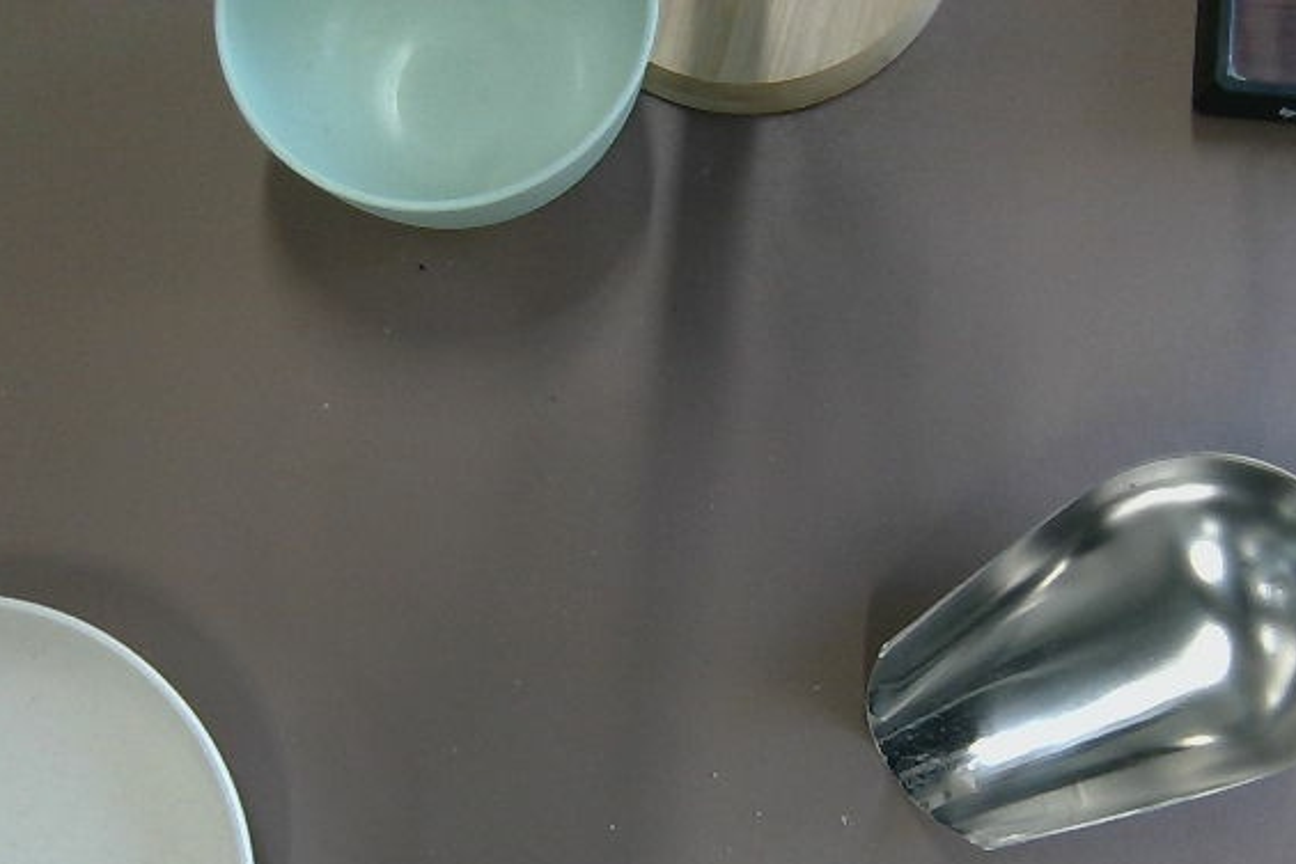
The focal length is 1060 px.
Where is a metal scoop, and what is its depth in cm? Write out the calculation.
Pixel: (1127, 647)
Edge pixels: (1108, 483), (1192, 799)
Apparent size = sqrt((1192 - 1108)**2 + (799 - 483)**2) = 327 px
Real size ~ 9.9 cm
Distance from the camera = focal length * real size / apparent size = 1060 * 9.9 / 327 = 32.1 cm
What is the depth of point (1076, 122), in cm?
36.9
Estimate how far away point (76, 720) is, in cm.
35.0
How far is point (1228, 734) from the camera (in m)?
0.316
